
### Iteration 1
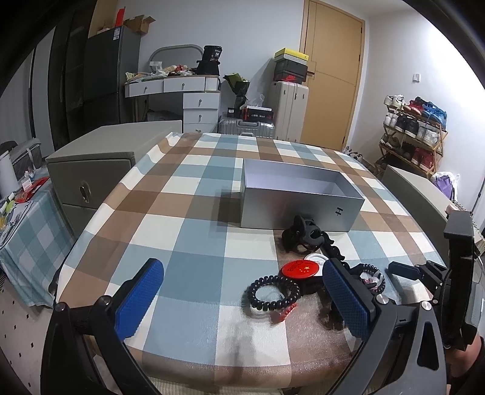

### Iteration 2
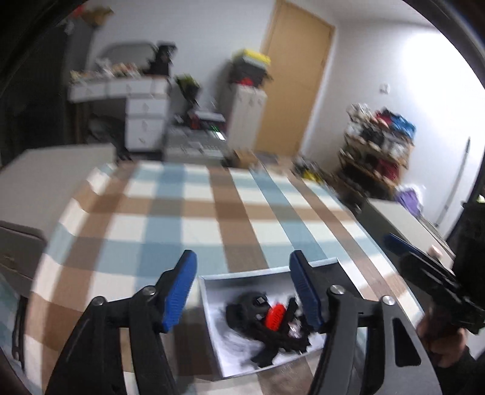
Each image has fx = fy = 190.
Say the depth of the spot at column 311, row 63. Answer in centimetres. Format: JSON {"value_cm": 170.7}
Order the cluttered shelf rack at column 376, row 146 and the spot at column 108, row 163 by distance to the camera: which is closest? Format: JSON {"value": "spot at column 108, row 163"}
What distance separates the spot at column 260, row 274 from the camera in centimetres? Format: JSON {"value_cm": 18.5}
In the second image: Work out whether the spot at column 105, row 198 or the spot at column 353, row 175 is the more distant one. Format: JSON {"value": "spot at column 353, row 175"}
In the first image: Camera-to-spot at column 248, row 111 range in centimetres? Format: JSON {"value_cm": 138.7}
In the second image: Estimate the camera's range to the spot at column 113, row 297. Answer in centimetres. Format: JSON {"value_cm": 16.5}
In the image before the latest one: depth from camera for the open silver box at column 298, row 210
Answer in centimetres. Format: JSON {"value_cm": 24.3}
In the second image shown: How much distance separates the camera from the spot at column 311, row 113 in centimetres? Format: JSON {"value_cm": 215.8}
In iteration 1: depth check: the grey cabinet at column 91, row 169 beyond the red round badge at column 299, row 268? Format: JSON {"value": true}
